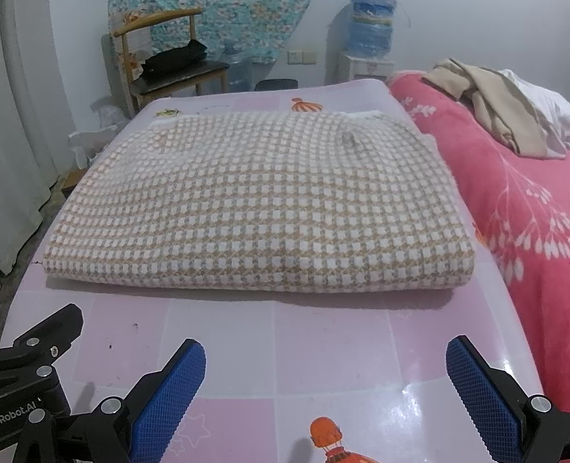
Q1. Nearer to camera: pixel 479,28, or the pink floral blanket at pixel 564,281?
a: pixel 479,28 b: the pink floral blanket at pixel 564,281
A1. b: the pink floral blanket at pixel 564,281

Q2. Nearer to camera: pixel 79,268, or pixel 284,47?
a: pixel 284,47 b: pixel 79,268
A2. b: pixel 79,268

Q3. Nearer to camera: pixel 165,405, or pixel 529,219?
a: pixel 529,219 b: pixel 165,405
A3. b: pixel 165,405

Q4. Judging from the image, how far is pixel 479,28 from the pink floral blanket at pixel 564,281?
a: 226.1 cm b: 61.1 cm c: 117.5 cm d: 31.7 cm
A4. a: 226.1 cm

Q5. I'd like the distance from the camera to pixel 215,302.
a: 16.9 cm b: 30.3 cm
A5. b: 30.3 cm

